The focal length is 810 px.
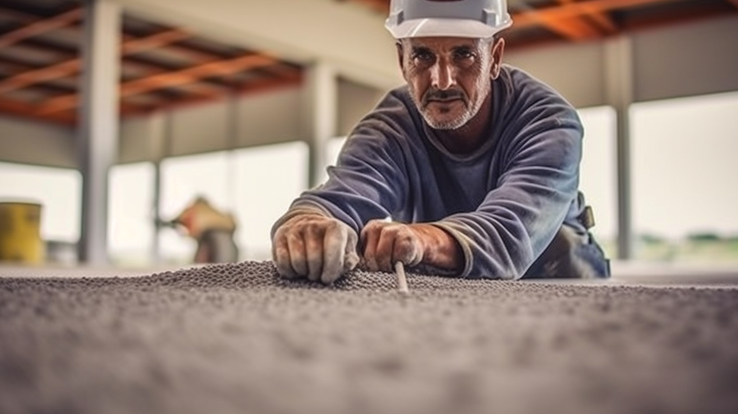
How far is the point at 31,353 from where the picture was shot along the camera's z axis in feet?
1.57

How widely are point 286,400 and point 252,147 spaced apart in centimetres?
1009

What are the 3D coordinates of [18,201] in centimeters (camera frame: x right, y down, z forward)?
(-228, -4, 526)

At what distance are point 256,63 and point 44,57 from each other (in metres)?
2.30

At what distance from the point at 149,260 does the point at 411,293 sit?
10630mm

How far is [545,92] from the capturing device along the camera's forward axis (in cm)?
166

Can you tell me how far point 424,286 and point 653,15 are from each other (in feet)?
22.6

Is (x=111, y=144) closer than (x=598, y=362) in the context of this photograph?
No

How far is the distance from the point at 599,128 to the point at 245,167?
15.6 feet

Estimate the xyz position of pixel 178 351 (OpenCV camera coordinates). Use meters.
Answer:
(-0.12, 0.09, 0.50)

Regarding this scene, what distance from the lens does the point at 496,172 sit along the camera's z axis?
167cm

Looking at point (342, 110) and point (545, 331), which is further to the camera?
point (342, 110)

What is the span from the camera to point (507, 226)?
4.46 ft

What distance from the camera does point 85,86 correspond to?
544cm

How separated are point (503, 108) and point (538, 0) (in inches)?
225

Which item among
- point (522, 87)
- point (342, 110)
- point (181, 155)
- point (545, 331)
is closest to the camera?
point (545, 331)

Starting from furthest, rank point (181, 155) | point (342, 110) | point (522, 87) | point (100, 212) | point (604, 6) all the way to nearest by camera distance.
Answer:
point (181, 155) > point (342, 110) > point (604, 6) > point (100, 212) > point (522, 87)

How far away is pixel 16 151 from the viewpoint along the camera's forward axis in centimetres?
1164

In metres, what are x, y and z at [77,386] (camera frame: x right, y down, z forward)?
(-0.15, 0.09, 0.41)

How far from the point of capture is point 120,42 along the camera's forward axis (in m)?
7.79

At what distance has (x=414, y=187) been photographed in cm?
173

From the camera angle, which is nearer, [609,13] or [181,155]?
[609,13]

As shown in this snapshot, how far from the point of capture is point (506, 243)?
1364 mm
